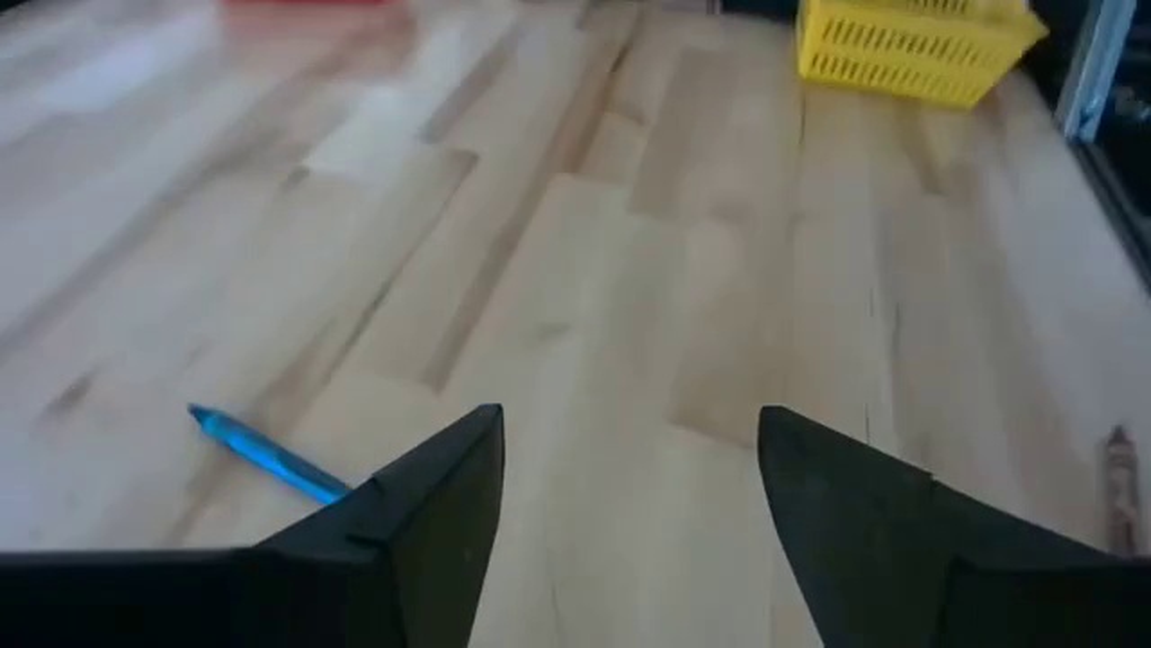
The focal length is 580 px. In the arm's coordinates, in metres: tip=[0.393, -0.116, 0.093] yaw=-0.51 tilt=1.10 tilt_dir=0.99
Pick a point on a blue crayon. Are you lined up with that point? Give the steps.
Blue crayon: pixel (270, 458)
Where the gripper would land if lowered vertically: (575, 601)
Offset right in the image ~ -0.105 m
Offset up in the image ~ 0.041 m
Image right, in the arm's axes = (cos(yaw), sin(yaw)) = (cos(-0.51), sin(-0.51)) = (0.873, -0.488)
Image up, in the arm's axes = (-sin(yaw), cos(yaw)) = (0.488, 0.873)
Move = offset right * image right + offset up * image up = -0.105 * (0.873, -0.488) + 0.041 * (0.488, 0.873) = (-0.072, 0.087) m
Goal = tip + move = (0.393, -0.116) + (-0.072, 0.087) = (0.321, -0.029) m
Length of the move = sqrt((-0.072)**2 + 0.087**2) = 0.113 m
Lined up (within 0.02 m)? 0.113 >= 0.02, so no
